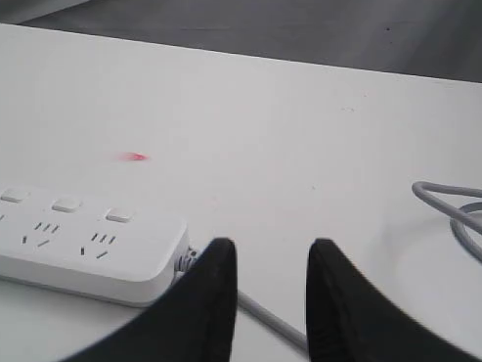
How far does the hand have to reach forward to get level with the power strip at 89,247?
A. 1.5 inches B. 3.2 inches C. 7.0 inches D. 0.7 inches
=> C.
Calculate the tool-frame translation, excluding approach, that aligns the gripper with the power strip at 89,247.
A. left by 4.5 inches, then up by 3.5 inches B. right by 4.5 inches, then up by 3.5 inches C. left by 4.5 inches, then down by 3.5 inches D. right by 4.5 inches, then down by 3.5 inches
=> C.
